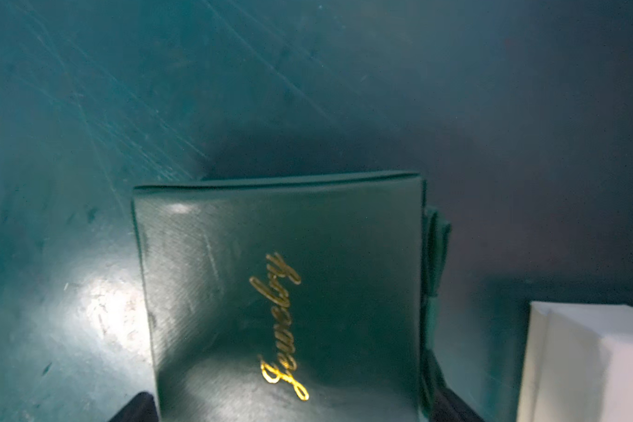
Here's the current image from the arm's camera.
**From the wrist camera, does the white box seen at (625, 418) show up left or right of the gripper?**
right

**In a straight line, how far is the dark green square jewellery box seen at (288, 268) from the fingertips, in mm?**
about 44 mm

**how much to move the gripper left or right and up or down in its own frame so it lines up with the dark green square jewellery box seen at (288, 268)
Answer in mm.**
4 mm left; 41 mm up

